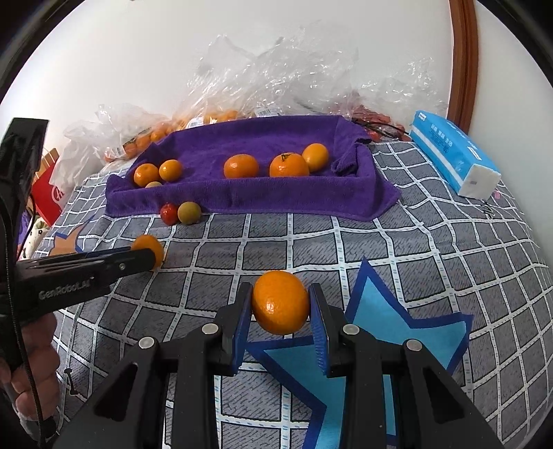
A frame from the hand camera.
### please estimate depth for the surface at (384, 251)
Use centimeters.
about 16.1 cm

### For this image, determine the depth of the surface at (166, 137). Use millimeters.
about 337 mm

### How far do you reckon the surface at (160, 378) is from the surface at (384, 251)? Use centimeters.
about 17.1 cm

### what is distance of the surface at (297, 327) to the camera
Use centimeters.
about 10.1 cm

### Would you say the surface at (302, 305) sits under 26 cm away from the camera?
yes

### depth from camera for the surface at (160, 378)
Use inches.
about 2.2 in

